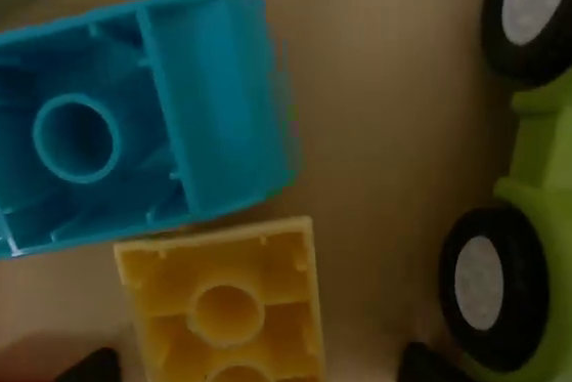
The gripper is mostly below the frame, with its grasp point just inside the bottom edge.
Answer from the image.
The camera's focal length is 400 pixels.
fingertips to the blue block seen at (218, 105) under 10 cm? Yes
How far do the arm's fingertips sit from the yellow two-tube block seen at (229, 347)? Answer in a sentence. Right now, the yellow two-tube block seen at (229, 347) is 2.5 cm from the gripper tips.
